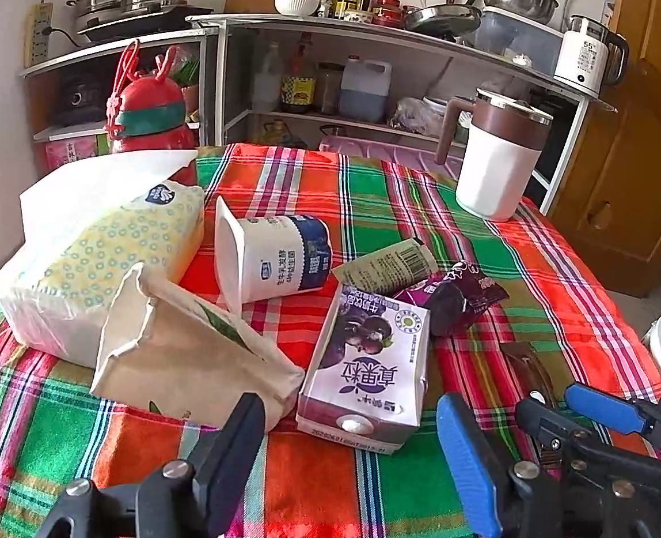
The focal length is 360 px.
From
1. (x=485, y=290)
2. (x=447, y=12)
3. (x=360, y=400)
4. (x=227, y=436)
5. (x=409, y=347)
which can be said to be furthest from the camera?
(x=447, y=12)

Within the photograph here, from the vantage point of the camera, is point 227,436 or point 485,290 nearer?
point 227,436

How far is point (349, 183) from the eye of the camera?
0.376m

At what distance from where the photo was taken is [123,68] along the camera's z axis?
198 mm

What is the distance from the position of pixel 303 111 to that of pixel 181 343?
1130 millimetres

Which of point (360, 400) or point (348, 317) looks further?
point (348, 317)

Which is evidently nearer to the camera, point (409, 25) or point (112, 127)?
point (112, 127)

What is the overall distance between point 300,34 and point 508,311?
1093 millimetres

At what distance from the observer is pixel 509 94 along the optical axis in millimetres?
1104

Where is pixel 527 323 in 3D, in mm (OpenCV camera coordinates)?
(144, 37, 229)

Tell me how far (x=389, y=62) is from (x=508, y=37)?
42.3 cm

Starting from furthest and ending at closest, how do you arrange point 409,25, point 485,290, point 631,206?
point 631,206
point 409,25
point 485,290

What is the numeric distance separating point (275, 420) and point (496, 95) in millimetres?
361

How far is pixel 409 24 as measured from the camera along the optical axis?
78.2 centimetres

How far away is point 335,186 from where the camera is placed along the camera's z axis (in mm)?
366

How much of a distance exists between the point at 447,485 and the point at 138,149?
29.7 cm

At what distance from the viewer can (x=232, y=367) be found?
0.143m

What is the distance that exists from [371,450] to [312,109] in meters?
1.165

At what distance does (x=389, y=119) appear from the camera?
44.34 inches

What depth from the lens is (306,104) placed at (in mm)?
1094

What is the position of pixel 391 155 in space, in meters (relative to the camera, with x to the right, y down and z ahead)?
(0.186, -0.355, 1.053)

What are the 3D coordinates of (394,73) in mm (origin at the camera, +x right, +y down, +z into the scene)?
(217, -704, 1118)

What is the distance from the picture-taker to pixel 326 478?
0.136 meters
